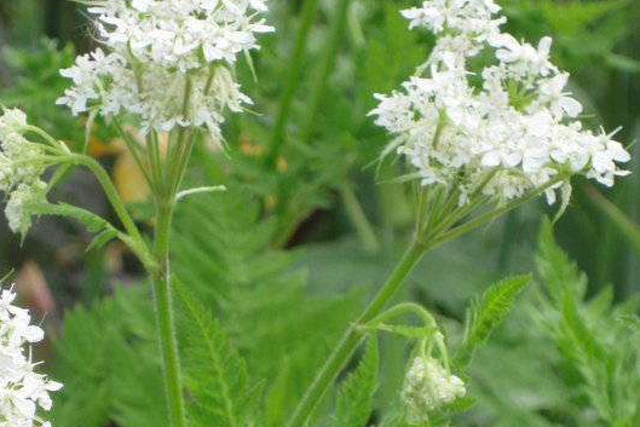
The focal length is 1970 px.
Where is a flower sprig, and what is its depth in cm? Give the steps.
Location: (490, 110)
Edge pixels: (403, 13), (611, 183)
Span in pixels = √((611 - 403)² + (183 - 13)²) = 269 px
Real span ≈ 5.2 cm
Distance = focal length × real span / span in pixels = 1970 × 5.2 / 269 = 38.1 cm
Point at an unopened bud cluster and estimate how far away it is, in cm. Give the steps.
Location: (17, 168)
Edge pixels: (11, 109), (24, 234)
Span in pixels = √((24 - 11)² + (234 - 109)²) = 126 px
Real span ≈ 2.5 cm
Distance = focal length × real span / span in pixels = 1970 × 2.5 / 126 = 39.1 cm
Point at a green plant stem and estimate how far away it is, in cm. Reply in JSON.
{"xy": [173, 380], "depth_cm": 40.7}
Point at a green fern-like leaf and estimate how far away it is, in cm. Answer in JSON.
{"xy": [217, 403], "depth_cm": 43.1}
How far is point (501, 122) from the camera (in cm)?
38.0
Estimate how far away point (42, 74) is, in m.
0.550
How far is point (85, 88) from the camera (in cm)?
38.6
